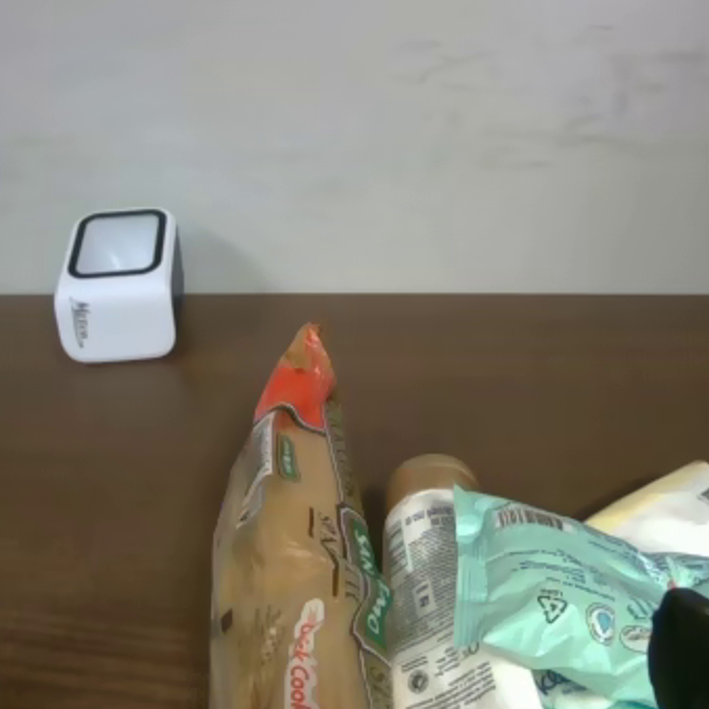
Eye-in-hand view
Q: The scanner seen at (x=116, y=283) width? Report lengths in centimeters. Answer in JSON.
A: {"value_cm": 9.4}
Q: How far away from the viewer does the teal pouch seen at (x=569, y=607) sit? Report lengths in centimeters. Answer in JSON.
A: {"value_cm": 22.0}
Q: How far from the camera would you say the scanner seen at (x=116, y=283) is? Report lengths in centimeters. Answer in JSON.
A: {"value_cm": 51.8}
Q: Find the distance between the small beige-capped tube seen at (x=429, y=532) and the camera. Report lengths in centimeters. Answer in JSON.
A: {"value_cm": 28.1}
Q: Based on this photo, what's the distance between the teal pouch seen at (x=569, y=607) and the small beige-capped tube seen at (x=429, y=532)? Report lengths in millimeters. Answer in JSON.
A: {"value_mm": 72}
